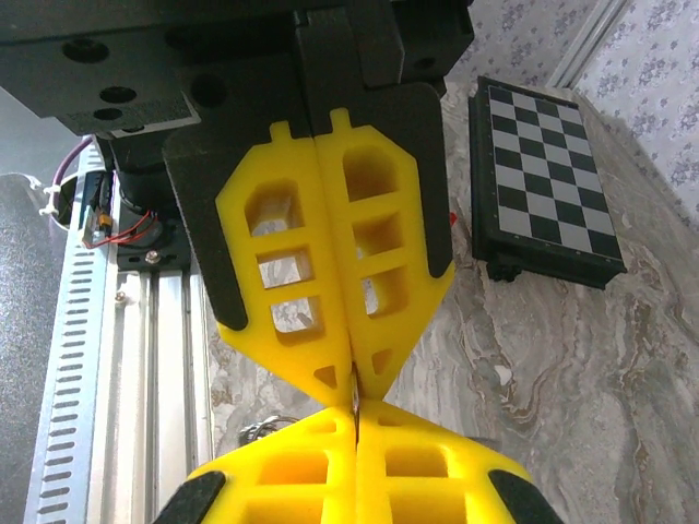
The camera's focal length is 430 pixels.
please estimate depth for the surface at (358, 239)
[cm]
9.3 cm
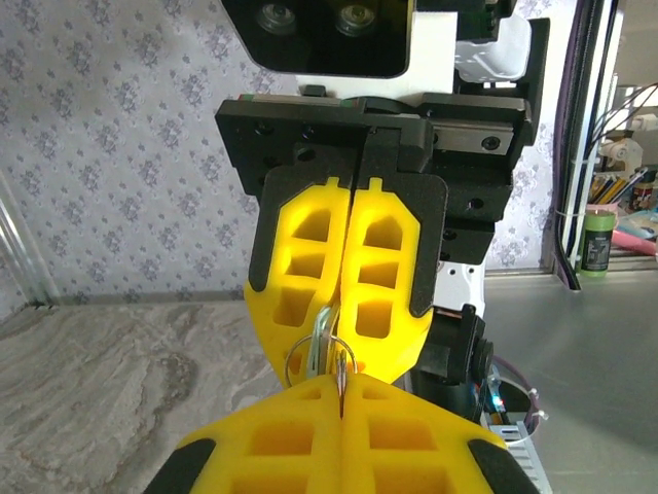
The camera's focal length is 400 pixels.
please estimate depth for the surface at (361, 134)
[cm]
12.4 cm
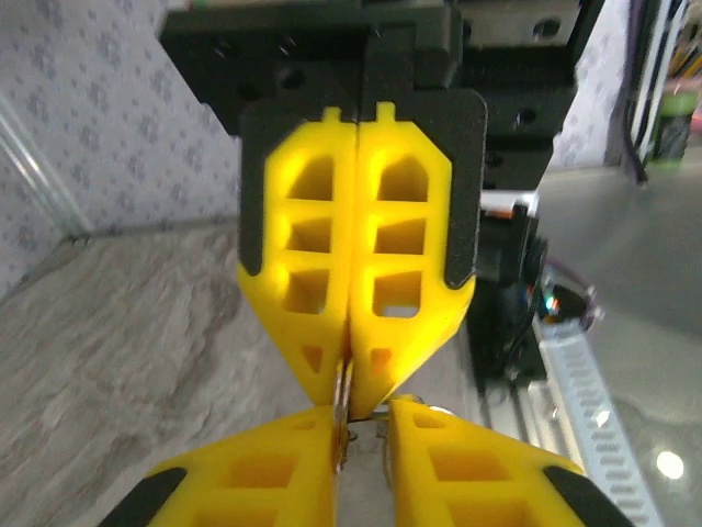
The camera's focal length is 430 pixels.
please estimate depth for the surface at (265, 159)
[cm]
9.2 cm
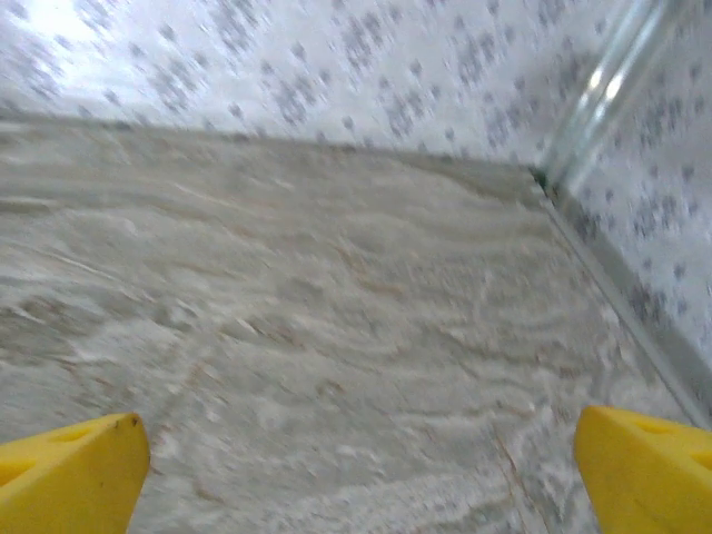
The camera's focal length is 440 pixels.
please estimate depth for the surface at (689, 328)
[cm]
36.9 cm
